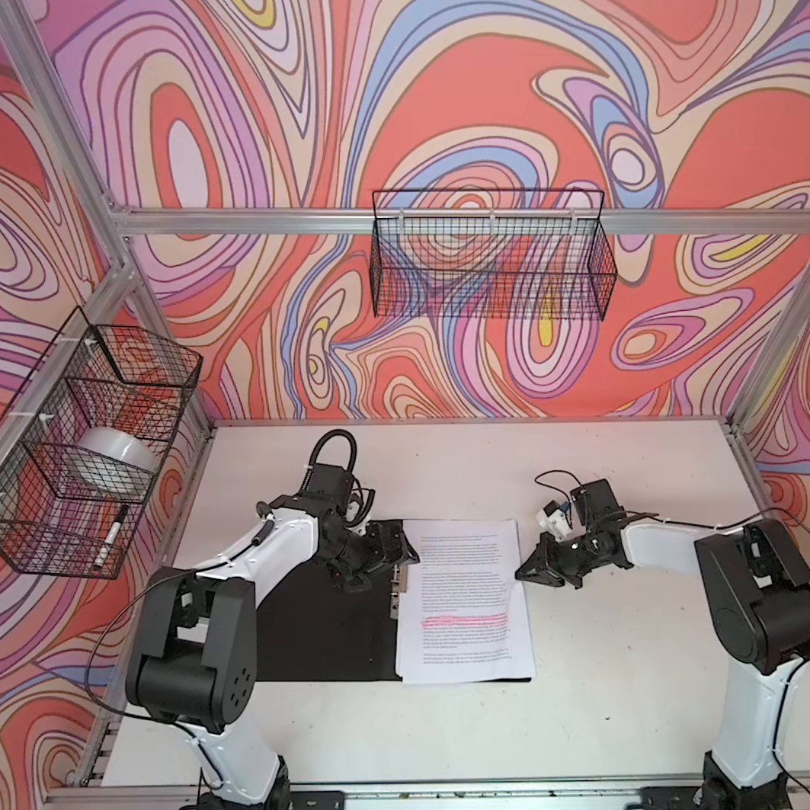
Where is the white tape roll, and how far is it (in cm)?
(109, 460), 70.8 cm
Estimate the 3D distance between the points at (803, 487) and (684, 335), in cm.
37.0
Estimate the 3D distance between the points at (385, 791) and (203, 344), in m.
0.873
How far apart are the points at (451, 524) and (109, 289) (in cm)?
69.4
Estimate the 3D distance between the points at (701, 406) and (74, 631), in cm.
128.1
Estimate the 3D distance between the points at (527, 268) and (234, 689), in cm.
85.3
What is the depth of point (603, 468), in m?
1.161
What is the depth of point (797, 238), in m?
0.974
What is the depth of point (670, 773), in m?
0.797
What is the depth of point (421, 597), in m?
0.957
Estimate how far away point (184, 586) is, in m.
0.512
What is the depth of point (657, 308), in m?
1.076
